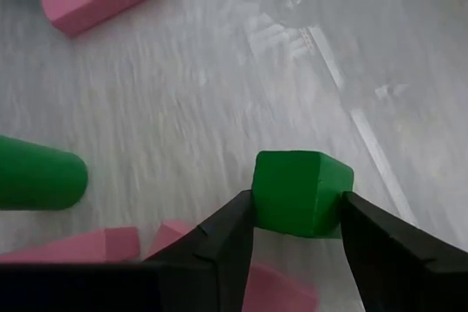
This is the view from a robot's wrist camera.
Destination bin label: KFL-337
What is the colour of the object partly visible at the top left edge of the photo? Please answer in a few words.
Pink
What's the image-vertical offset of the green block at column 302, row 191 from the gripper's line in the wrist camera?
up 12 mm
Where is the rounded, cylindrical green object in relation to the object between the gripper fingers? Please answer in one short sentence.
The cylindrical green object is to the left of the object between the gripper fingers.
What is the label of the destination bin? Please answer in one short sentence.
The destination bin label is KFL-337.
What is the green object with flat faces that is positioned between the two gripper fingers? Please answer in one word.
Cube
